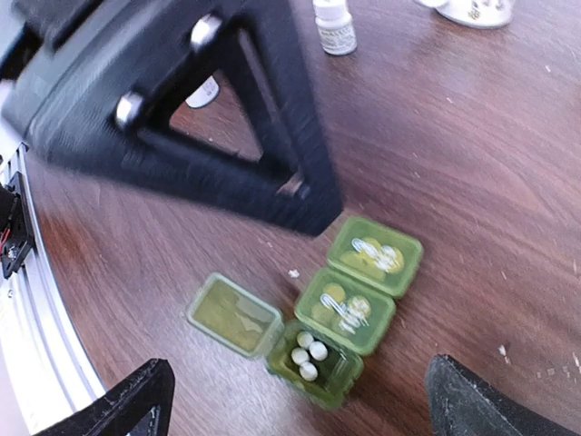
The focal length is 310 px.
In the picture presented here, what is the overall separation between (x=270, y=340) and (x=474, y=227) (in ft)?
0.406

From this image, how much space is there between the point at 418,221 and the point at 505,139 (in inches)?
3.49

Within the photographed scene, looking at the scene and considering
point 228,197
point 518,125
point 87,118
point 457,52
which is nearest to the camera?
point 87,118

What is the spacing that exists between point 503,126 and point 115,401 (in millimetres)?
246

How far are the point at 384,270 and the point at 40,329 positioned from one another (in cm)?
30.1

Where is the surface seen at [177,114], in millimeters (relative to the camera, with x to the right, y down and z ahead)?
(-111, -96, 268)

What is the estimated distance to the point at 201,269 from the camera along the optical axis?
18.8 cm

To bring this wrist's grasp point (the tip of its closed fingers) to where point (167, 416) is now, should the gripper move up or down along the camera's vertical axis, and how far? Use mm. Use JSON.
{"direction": "down", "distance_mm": 19}

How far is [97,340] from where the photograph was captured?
18.7 centimetres

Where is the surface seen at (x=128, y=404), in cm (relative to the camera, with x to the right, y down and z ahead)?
(-4.8, 5.4, 6.8)

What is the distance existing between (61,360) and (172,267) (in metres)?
0.144

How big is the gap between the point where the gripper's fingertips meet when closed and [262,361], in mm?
68

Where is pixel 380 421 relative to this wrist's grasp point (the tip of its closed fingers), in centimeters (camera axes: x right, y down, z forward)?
(4.1, 4.6, 3.2)

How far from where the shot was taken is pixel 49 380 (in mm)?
181

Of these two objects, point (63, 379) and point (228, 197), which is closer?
point (228, 197)

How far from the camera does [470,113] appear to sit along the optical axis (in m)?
0.183

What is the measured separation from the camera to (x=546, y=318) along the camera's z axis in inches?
4.65

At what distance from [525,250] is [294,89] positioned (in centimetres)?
15.3

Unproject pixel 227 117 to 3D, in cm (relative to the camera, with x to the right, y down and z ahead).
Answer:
(-5.6, -8.2, 24.3)

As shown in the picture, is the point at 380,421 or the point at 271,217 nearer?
the point at 271,217

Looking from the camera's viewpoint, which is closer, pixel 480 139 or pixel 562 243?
pixel 562 243

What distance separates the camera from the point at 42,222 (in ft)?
0.899

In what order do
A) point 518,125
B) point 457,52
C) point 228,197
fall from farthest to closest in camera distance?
point 457,52, point 518,125, point 228,197

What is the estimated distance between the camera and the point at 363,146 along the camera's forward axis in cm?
19.4

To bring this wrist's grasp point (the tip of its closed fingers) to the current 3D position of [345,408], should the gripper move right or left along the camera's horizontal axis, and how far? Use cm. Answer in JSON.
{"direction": "right", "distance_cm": 2.4}

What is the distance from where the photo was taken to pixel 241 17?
0.054 metres

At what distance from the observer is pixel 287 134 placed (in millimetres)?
74
